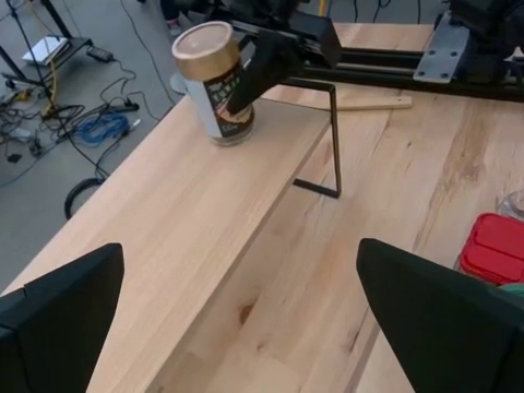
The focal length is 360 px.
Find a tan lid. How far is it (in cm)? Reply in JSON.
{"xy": [203, 49], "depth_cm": 31.1}
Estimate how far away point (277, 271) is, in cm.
44.2
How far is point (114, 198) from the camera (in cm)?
39.2
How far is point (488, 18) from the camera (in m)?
0.420
